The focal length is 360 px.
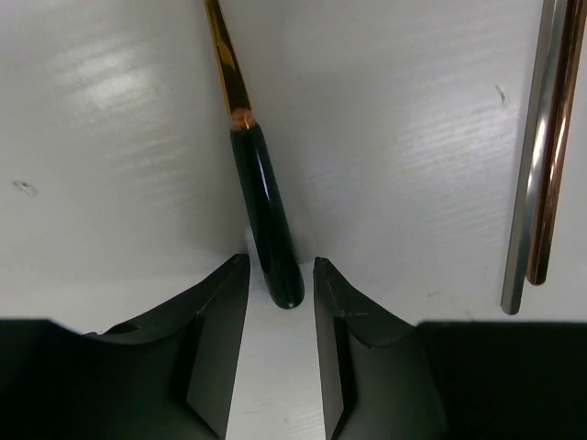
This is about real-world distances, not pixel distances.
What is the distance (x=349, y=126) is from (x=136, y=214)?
0.274 feet

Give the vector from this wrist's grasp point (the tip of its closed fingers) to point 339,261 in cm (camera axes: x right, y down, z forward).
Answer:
(2.6, 0.0, 0.9)

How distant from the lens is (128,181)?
12.5cm

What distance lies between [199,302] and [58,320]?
0.101 meters

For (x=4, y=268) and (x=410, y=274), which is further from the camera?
(x=410, y=274)

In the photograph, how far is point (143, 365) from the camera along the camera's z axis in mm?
51

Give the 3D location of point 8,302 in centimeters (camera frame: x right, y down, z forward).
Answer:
(-11.6, 3.2, 14.5)

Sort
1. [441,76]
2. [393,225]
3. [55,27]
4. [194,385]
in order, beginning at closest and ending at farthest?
1. [194,385]
2. [55,27]
3. [441,76]
4. [393,225]

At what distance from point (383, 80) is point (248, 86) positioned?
0.147 feet

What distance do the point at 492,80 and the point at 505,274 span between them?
0.328 ft

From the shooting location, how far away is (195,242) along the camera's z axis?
142 millimetres

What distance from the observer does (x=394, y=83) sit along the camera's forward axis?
0.120 m

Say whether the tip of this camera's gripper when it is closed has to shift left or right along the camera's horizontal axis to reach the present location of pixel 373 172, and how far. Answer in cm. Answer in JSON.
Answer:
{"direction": "right", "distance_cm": 3.7}

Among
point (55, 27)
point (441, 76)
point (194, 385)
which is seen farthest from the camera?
point (441, 76)

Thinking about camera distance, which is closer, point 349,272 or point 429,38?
point 429,38

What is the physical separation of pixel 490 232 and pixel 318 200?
83mm

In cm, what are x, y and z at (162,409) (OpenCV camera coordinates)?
(-2.3, 3.3, 6.3)

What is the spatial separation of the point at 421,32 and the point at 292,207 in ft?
0.240

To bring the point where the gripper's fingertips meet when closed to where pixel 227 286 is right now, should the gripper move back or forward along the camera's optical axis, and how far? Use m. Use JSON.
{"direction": "back", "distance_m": 0.041}

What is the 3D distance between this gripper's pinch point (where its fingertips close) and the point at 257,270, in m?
0.012

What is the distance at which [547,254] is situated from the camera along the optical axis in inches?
6.64

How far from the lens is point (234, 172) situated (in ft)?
0.422

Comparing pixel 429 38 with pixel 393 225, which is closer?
pixel 429 38

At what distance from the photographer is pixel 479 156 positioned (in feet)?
0.459

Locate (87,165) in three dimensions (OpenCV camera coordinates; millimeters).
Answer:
(-69, -19, 120)

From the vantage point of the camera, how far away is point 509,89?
12.7cm

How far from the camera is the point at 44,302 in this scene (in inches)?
5.81
